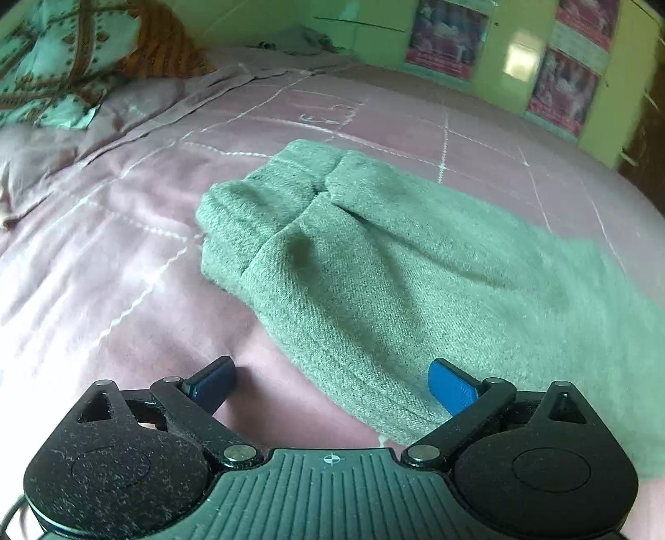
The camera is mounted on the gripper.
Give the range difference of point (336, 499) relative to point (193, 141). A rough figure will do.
about -28 cm

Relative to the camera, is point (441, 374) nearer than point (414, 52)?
yes

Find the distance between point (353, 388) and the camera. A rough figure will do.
about 13 cm

